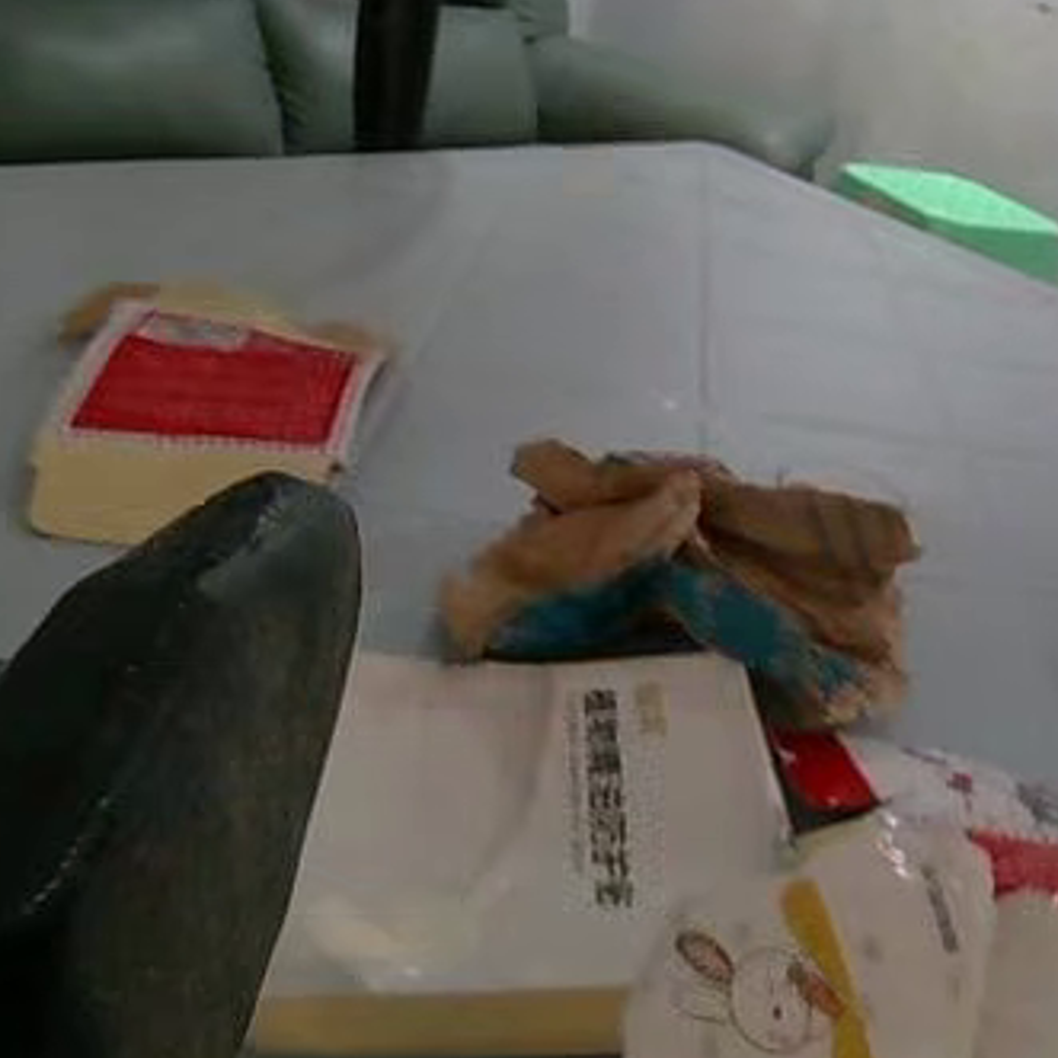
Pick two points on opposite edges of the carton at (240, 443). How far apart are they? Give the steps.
True size ≈ 8.6 cm
Endpoints: (57, 396), (341, 469)
Size in the image = √((341 - 57)² + (469 - 396)²) = 293 px
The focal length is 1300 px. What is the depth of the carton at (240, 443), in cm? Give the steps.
Depth = focal length × true size / size in the image = 1300 × 8.6 / 293 = 38.2 cm
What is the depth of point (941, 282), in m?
0.74
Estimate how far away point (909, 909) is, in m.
0.21
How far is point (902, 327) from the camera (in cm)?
64.8
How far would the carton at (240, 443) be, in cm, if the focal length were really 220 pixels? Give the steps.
Depth = focal length × true size / size in the image = 220 × 8.6 / 293 = 6.5 cm
